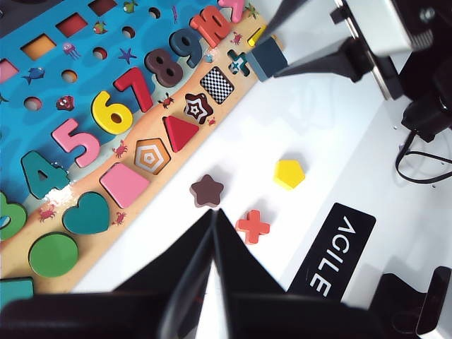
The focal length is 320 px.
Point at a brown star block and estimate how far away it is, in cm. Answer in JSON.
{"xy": [207, 191], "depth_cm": 33.3}
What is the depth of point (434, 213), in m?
0.500
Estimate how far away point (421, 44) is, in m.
0.174
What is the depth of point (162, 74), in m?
0.332
